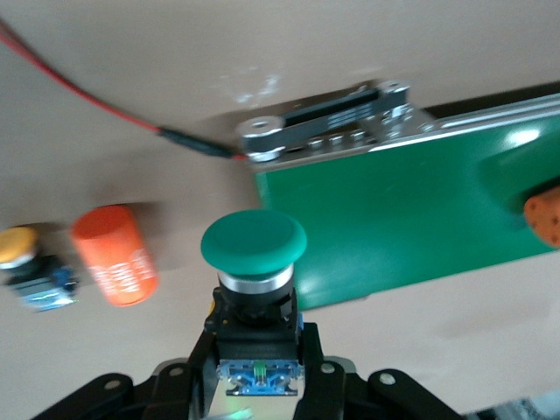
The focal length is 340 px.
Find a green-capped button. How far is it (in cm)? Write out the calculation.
Pixel: (249, 242)
Edges: (201, 242), (305, 242)
Span in pixels = 305 - 201 = 104 px
Actual span: about 3.9 cm
Distance = focal length * actual span / span in pixels = 340 * 3.9 / 104 = 12.8 cm
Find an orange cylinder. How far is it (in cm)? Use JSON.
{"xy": [106, 234], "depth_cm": 26.4}
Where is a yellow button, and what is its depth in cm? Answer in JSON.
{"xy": [18, 241], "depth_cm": 27.7}
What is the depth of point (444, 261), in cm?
30.0
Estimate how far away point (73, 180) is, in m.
0.28
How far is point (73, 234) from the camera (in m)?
0.27
